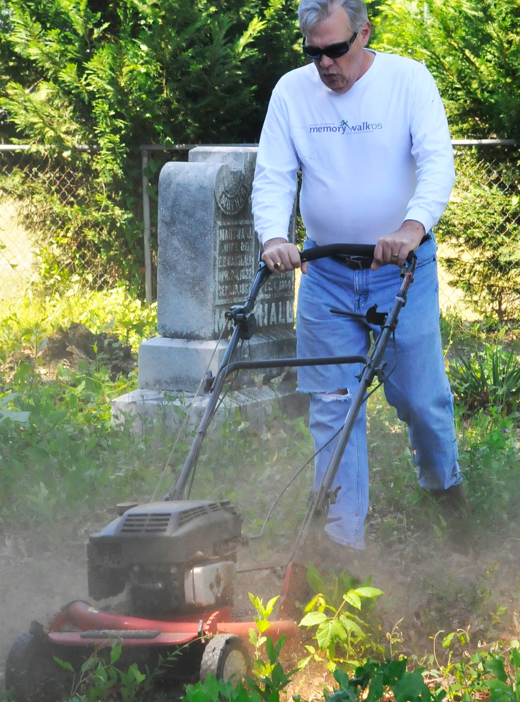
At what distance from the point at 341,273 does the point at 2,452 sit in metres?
3.24

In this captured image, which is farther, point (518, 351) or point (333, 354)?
point (518, 351)

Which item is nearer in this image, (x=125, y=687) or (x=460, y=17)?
(x=125, y=687)

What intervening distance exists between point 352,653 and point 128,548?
3.32ft

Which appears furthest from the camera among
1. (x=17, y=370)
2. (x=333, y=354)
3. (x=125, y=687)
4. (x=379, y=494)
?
(x=17, y=370)

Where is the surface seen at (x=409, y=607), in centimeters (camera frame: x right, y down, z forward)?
(56, 96, 700)

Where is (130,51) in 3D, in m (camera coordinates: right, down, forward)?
(-1.17, -2.72, 16.98)

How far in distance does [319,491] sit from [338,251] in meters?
1.11

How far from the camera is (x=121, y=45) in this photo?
1714cm

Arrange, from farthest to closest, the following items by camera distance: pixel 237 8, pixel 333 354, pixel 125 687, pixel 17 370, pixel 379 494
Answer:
pixel 237 8, pixel 17 370, pixel 379 494, pixel 333 354, pixel 125 687

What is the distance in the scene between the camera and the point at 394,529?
8624mm

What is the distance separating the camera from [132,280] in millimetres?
19444

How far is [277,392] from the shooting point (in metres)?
12.5

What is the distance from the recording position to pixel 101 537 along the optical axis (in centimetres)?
556

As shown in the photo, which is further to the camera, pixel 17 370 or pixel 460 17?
pixel 460 17

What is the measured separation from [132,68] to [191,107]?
110 centimetres

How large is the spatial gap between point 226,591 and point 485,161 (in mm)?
12486

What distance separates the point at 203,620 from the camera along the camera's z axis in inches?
222

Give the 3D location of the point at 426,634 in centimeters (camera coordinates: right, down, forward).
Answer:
(59, 101, 664)

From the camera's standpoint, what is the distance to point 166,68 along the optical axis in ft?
57.9

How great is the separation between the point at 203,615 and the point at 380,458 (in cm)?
473

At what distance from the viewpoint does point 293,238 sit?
44.5 ft

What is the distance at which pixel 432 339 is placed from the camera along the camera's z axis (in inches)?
280
